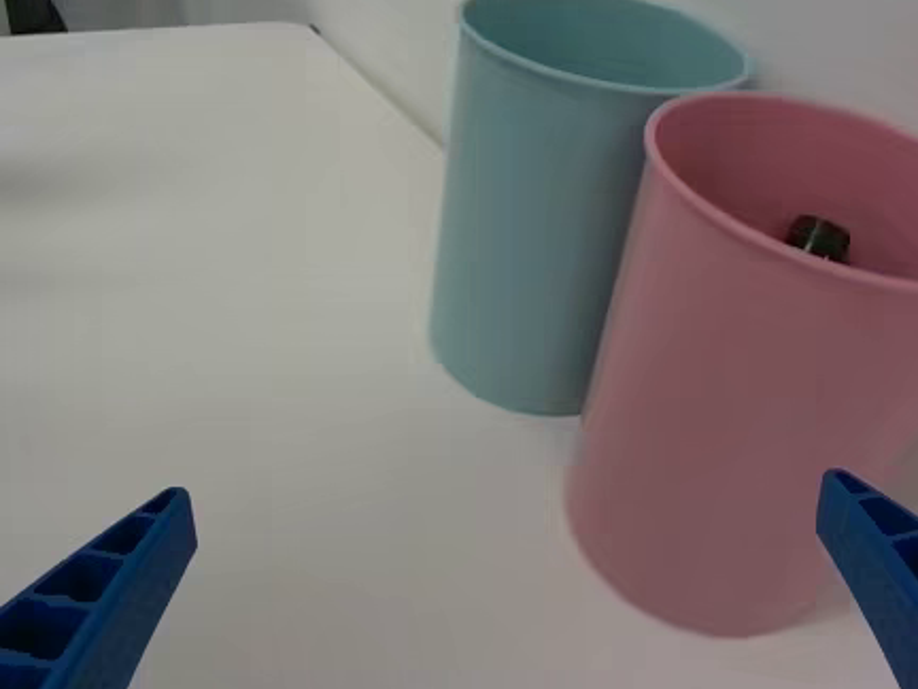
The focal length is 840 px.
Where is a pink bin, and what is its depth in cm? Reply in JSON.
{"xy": [721, 385], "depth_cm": 33.6}
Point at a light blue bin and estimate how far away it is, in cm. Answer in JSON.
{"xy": [542, 164], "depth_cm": 42.5}
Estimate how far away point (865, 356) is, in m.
0.303
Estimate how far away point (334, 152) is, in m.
0.764
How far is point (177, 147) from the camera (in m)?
0.729
